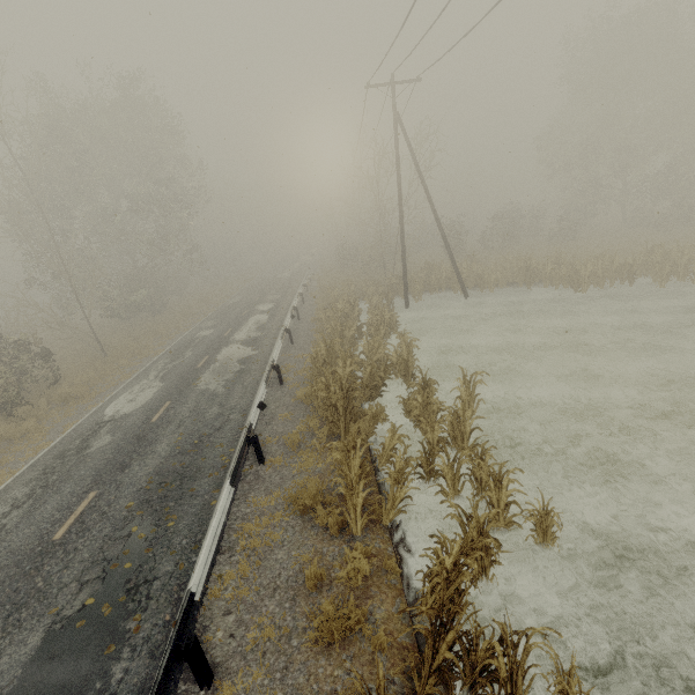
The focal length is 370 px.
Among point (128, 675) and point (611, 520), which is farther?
point (611, 520)

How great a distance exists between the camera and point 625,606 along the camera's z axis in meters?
5.96

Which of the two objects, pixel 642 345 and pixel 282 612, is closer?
pixel 282 612

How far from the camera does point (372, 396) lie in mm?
12737

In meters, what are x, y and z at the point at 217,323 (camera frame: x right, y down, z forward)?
(-9.32, -1.76, 26.33)

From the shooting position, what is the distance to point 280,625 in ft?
19.6

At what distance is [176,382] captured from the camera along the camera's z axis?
16.4 m

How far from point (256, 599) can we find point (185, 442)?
613 centimetres

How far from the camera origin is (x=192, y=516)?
8326 mm

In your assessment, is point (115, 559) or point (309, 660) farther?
point (115, 559)

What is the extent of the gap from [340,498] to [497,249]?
110ft

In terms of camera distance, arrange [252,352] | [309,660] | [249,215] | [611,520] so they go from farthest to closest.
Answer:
1. [249,215]
2. [252,352]
3. [611,520]
4. [309,660]

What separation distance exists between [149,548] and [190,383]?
9.17 m

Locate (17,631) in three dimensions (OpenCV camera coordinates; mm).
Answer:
(-5607, 4827, 6269)

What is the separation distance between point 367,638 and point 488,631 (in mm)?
1949

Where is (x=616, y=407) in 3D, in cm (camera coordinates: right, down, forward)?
(771, 172, 1080)

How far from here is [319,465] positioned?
31.1 ft

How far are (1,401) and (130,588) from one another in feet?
45.7

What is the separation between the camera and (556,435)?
10.1 meters

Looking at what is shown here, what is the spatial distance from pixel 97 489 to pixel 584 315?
65.6 ft

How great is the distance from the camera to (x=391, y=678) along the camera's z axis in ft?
16.8

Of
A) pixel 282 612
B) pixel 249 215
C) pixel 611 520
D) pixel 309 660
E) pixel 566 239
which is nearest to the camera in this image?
pixel 309 660
